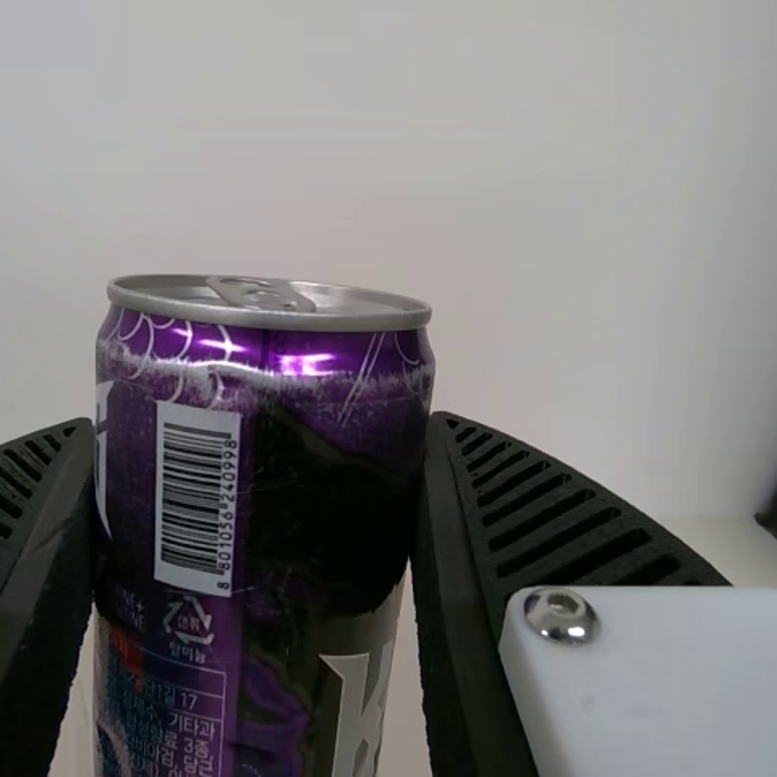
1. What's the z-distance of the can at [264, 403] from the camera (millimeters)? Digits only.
85
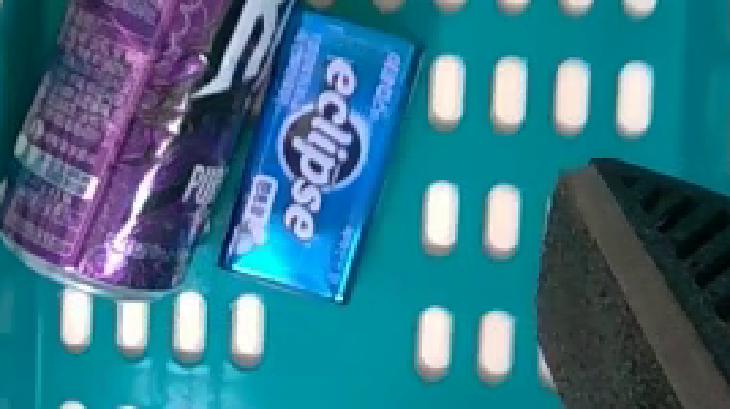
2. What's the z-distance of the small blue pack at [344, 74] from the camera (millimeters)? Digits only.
292
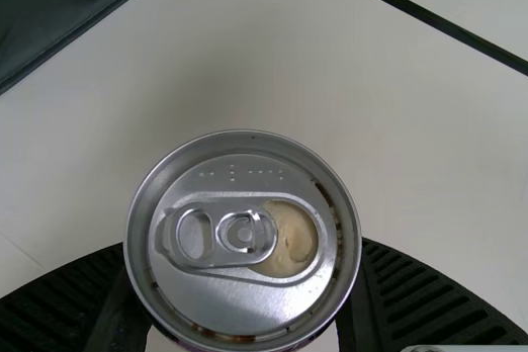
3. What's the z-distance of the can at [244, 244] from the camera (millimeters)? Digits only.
103
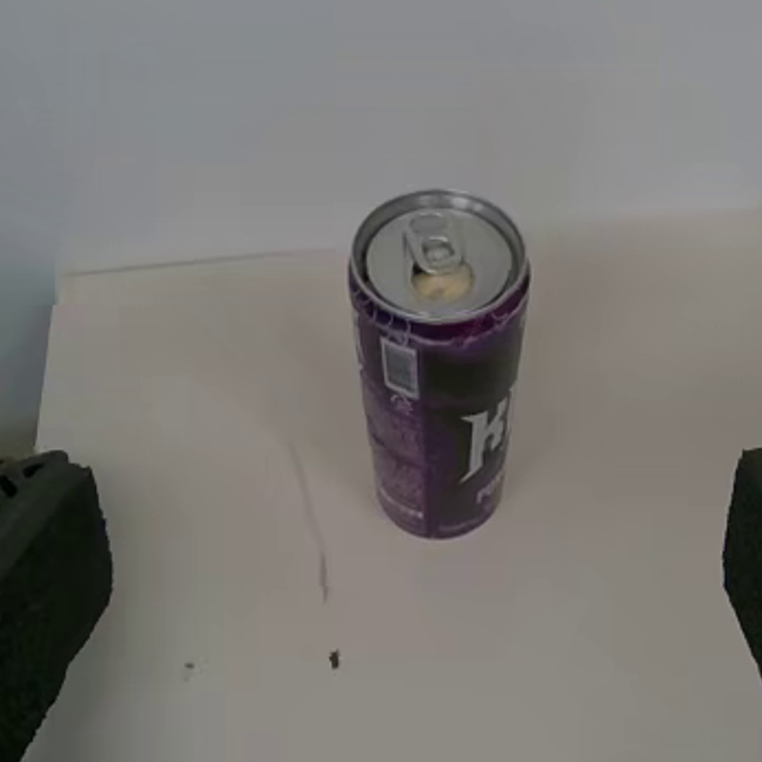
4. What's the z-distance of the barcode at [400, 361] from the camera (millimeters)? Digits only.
263
